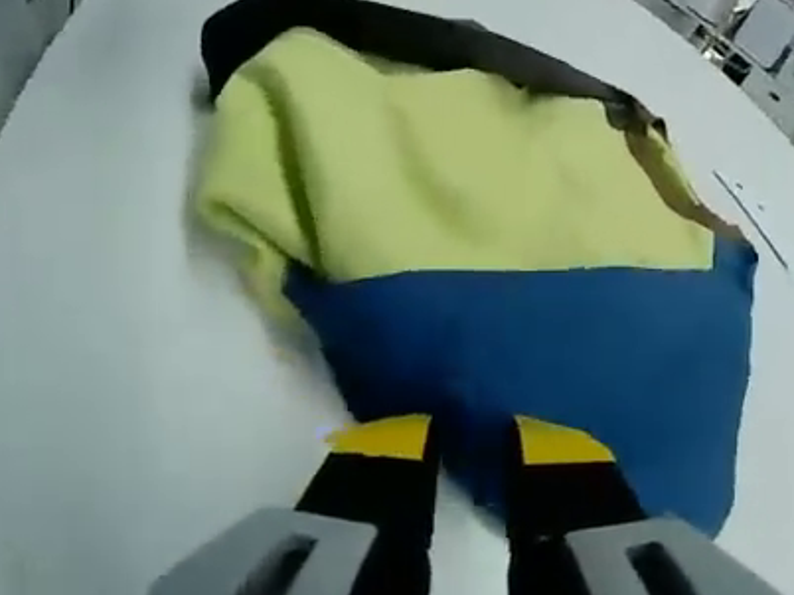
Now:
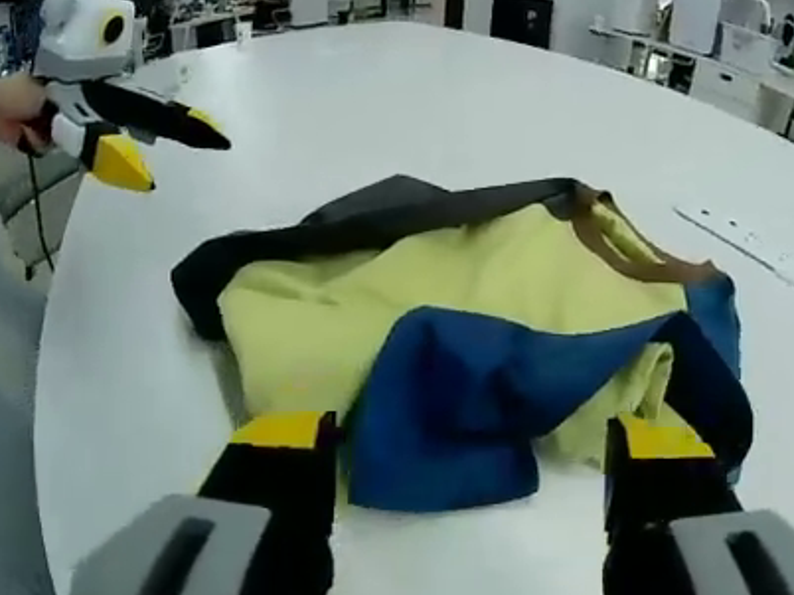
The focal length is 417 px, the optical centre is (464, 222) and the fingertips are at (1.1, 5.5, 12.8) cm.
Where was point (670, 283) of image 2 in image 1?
[705, 227]
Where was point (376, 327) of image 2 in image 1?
[408, 148]
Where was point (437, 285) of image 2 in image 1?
[486, 135]
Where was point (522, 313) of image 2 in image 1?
[565, 199]
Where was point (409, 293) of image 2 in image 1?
[456, 130]
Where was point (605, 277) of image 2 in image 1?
[648, 198]
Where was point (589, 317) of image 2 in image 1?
[627, 231]
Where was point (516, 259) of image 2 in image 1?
[568, 145]
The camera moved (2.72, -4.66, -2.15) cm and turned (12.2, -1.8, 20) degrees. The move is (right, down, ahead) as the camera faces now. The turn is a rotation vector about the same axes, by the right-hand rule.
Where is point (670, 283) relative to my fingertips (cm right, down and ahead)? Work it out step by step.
Match in image 1: (705, 227)
Lens distortion: too large to triangulate
Depth ≈ 27.8 cm
Right of the camera ≈ 15.1 cm
Down from the camera ≈ 4.5 cm
Offset = (right, down, depth) - fingertips = (15.1, 4.5, 27.8) - (1.1, 5.5, 12.8) = (14.0, -1.0, 15.0) cm
Between the fingers? no
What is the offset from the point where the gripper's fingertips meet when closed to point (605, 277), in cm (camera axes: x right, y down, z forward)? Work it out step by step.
Match in image 1: (648, 198)
Lens distortion: too large to triangulate
Depth ≈ 28.7 cm
Right of the camera ≈ 10.1 cm
Down from the camera ≈ 4.0 cm
Offset = (right, down, depth) - fingertips = (10.1, 4.0, 28.7) - (1.1, 5.5, 12.8) = (9.0, -1.5, 15.9) cm
Between the fingers? no
